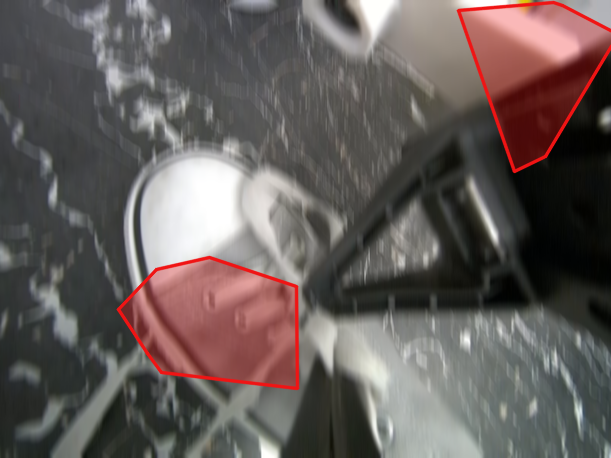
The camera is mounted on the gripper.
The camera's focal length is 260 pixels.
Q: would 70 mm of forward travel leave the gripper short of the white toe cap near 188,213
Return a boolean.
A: False
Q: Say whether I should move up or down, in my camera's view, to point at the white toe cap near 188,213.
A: up
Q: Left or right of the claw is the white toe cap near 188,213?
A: left
